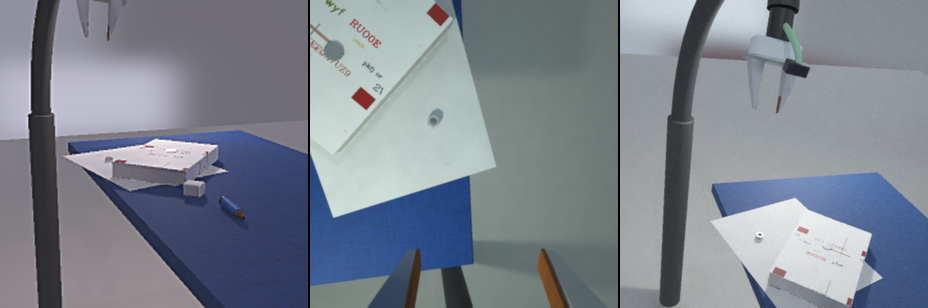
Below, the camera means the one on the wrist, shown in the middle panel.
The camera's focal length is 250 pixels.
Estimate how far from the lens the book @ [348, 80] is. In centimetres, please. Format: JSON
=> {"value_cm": 31.9}
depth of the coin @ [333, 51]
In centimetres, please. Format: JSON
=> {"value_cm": 31.2}
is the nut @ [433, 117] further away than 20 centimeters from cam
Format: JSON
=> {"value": true}
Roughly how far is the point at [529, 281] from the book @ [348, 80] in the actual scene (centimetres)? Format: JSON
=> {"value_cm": 142.8}
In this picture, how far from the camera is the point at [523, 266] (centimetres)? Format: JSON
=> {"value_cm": 136.7}
